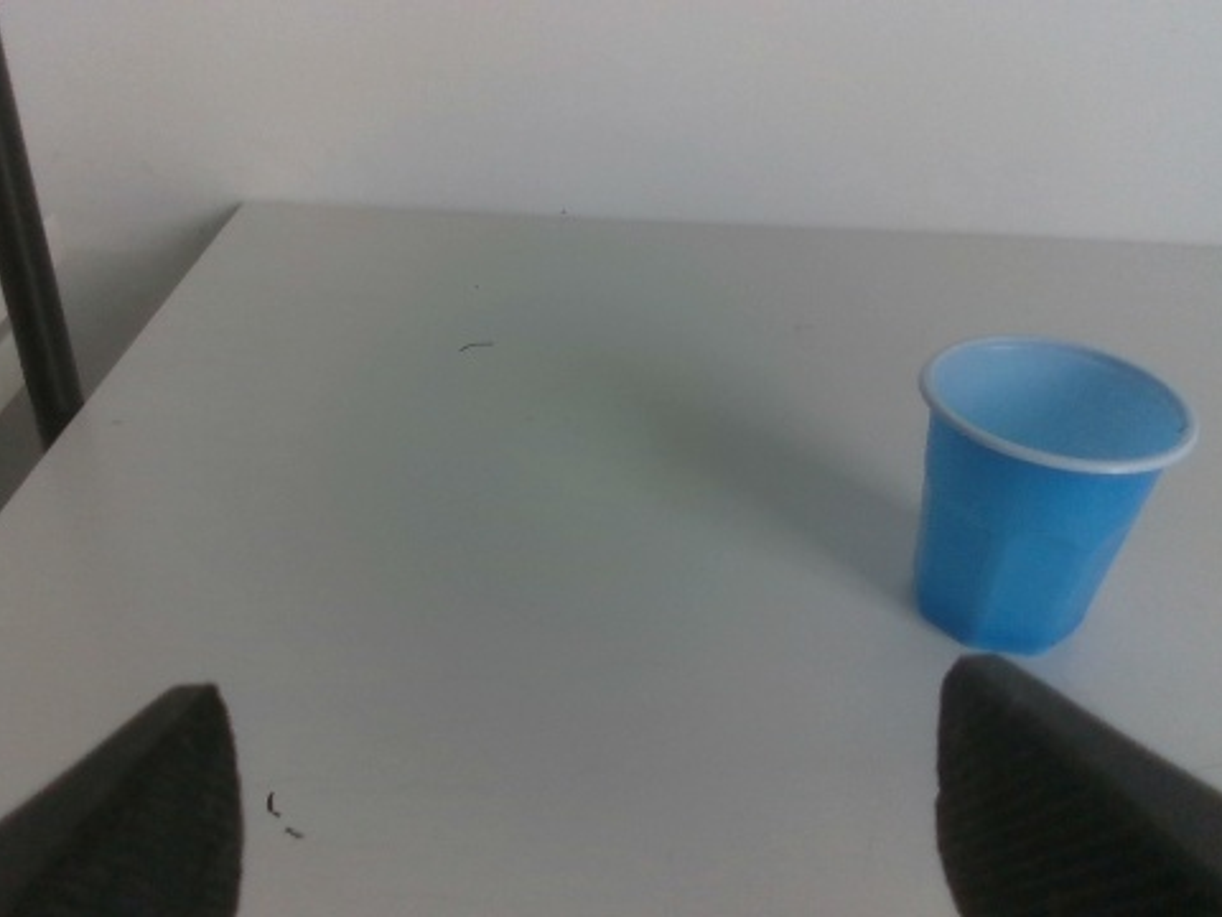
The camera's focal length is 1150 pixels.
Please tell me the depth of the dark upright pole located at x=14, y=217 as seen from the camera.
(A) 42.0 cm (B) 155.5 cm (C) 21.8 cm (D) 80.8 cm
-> A
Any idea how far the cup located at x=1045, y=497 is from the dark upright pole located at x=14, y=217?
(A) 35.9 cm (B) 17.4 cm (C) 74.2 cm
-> A
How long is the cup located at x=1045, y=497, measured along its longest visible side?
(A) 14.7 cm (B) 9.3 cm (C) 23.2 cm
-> B
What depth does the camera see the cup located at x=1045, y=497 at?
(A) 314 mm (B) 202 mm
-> A
